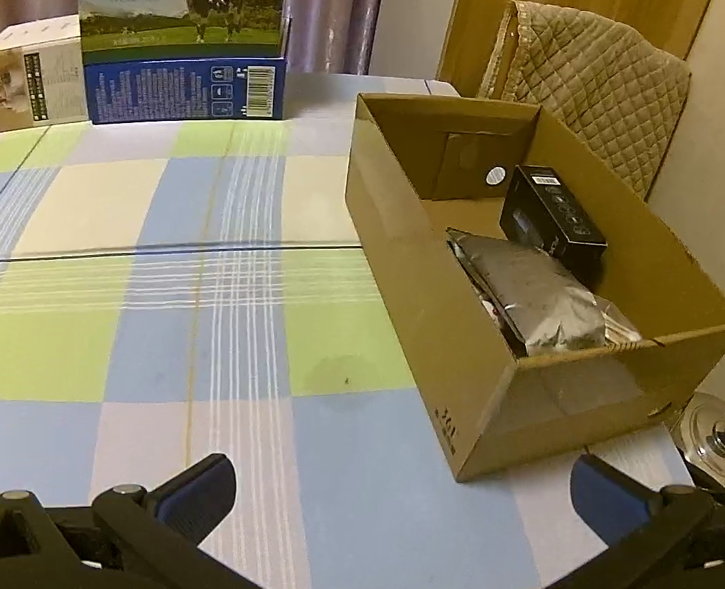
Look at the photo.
Q: Is the white carton seen at 34,78 or is the silver foil pouch seen at 539,298 the farther one from the camera?
A: white carton
Q: Give the depth of the checked tablecloth seen at 144,312 relative to the camera. [cm] No need to be exact.
A: 42
Q: Which is the more faraway one, the quilt-covered chair seen at 598,85 or the black carton seen at 556,219?
A: quilt-covered chair
Q: Report the depth difference of the spot at pixel 263,49 with respect to the open cardboard box seen at 591,394. [cm] No need to be exact.
A: 32
Q: I'd like the distance from the camera to the spot at pixel 377,110. [cm] No need to be exact.
A: 48
